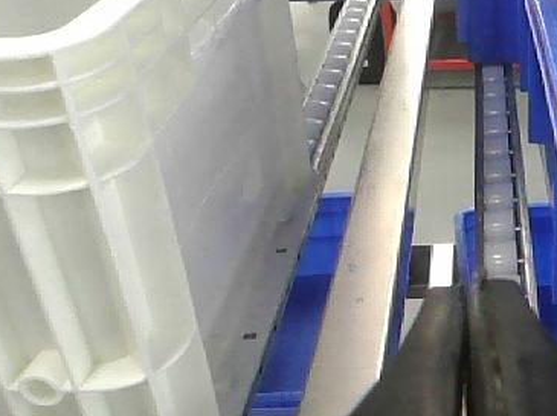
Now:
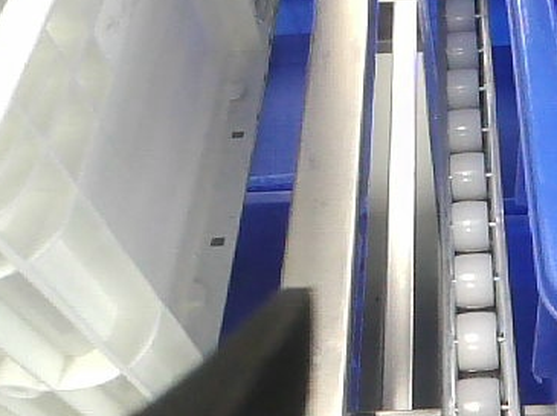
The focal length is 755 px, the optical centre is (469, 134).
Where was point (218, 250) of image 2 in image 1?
[250, 343]
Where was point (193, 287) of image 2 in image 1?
[221, 369]
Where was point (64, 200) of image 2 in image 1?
[139, 143]
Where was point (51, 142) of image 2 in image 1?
[139, 84]
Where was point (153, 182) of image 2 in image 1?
[205, 219]
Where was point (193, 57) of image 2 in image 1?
[253, 147]
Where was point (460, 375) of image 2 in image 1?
out of view
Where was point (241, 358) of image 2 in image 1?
on the gripper
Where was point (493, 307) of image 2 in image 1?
hidden
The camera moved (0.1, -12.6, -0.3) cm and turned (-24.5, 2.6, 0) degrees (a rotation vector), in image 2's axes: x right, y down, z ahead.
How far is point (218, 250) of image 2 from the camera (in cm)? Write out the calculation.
Match in image 1: (250, 343)
Lens distortion: small
With the camera's turn undone = (250, 343) rotated by (24.5, -2.6, 0) degrees = (218, 15)
Shift in y = 15 − 250 = -235 px
Pixels from centre = 15 − 134 = -119 px
Depth = (focal length × move down − pixels from centre × move ahead) ÷ shift = (755 × (-12.6) − (-119) × (-0.3)) ÷ (-235) = (-9513 − 35.7) ÷ (-235) = -9548.7 ÷ (-235) = 40.6 cm
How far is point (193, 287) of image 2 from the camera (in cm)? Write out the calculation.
Match in image 1: (221, 369)
Lens distortion: small
With the camera's turn undone = (221, 369) rotated by (24.5, -2.6, 0) degrees = (192, 39)
Shift in y = 39 − 287 = -248 px
Pixels from centre = 39 − 134 = -95 px
Depth = (focal length × move down − pixels from centre × move ahead) ÷ shift = (755 × (-12.6) − (-95) × (-0.3)) ÷ (-248) = (-9513 − 28.5) ÷ (-248) = -9541.5 ÷ (-248) = 38.5 cm
